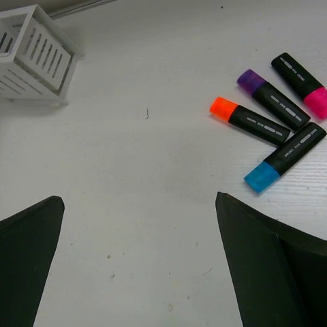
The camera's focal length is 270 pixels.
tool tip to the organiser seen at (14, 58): 0.372 m
